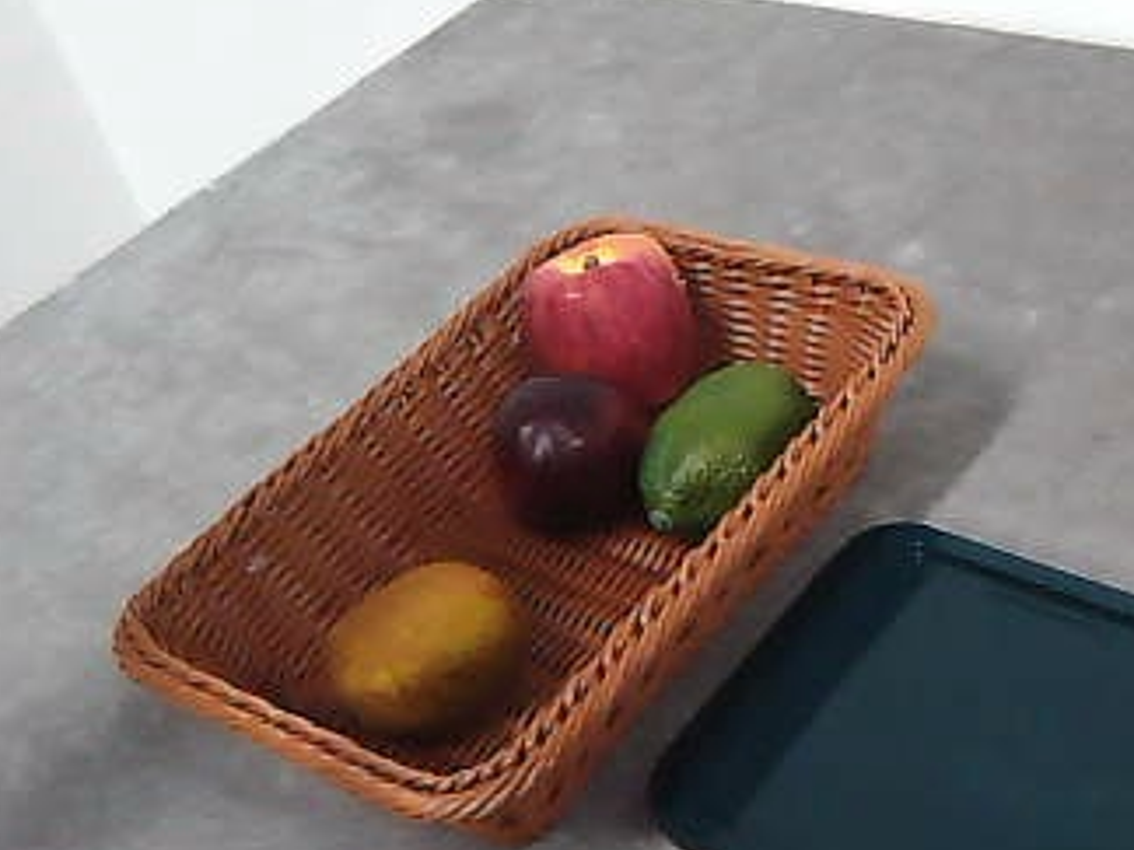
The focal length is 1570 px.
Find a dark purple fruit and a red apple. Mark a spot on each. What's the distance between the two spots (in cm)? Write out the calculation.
Dark purple fruit: pixel (572, 431), depth ≈ 58.5 cm
Red apple: pixel (603, 302), depth ≈ 62.1 cm
Difference in the image plane ≈ 5.7 cm
Depth difference = 62.1 − 58.5 = 3.6 cm
Distance = √(difference in the image plane² + depth difference²) = √(5.7² + 3.6²) = 6.7 cm
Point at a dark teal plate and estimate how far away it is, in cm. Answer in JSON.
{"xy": [1114, 809], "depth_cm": 49.7}
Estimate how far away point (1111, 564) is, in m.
0.573
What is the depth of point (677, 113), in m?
0.871
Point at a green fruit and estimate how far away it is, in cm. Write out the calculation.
Position in the image: (736, 421)
Edges: (648, 508), (784, 372)
Size in pixels = √((784 − 648)² + (508 − 372)²) = 192 px
Real size ≈ 7.2 cm
Depth = focal length × real size / size in pixels = 1570 × 7.2 / 192 = 58.9 cm
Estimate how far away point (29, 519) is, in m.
0.723
